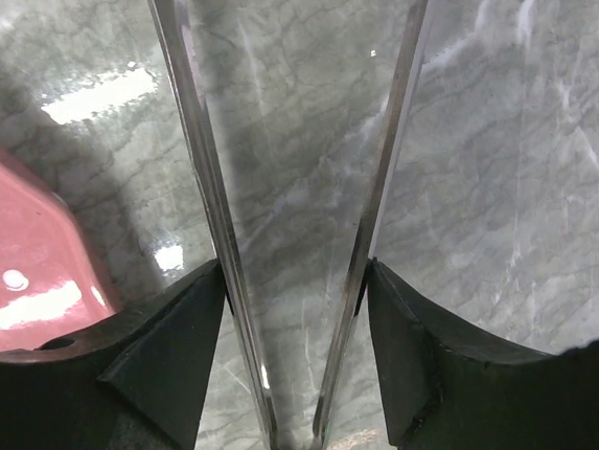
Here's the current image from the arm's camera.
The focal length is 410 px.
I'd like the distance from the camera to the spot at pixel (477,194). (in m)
Around 0.159 m.

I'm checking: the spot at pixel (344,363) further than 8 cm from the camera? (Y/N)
Y

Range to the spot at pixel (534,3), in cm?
The camera is 13.6 cm from the spot at pixel (534,3).

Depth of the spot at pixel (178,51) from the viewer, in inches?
The depth is 5.2 in.

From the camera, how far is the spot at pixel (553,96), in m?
The depth is 0.148 m.

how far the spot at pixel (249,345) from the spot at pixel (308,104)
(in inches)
Around 4.0 in, point to point.

